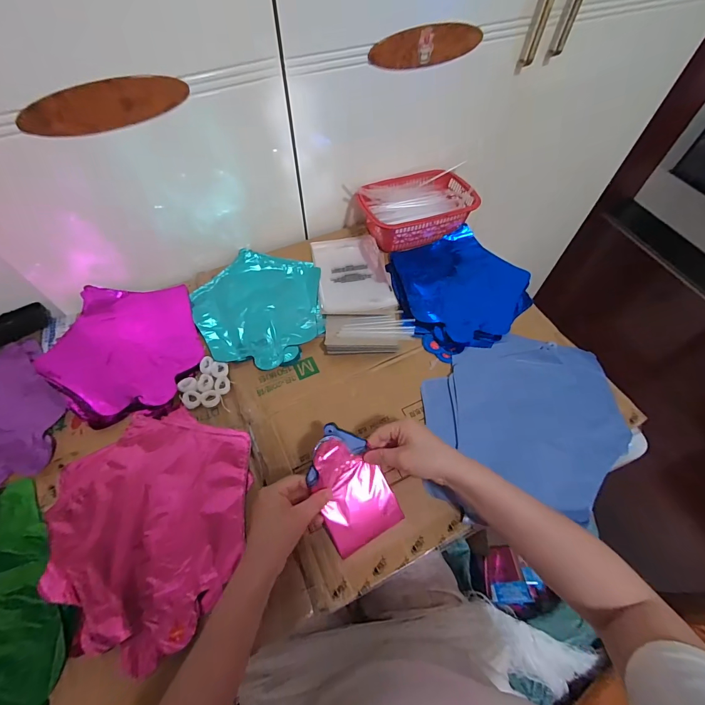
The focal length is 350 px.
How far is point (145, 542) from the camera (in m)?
0.41
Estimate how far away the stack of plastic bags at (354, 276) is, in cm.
63.8
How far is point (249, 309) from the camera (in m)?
0.59
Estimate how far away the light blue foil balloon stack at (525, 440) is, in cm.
49.6
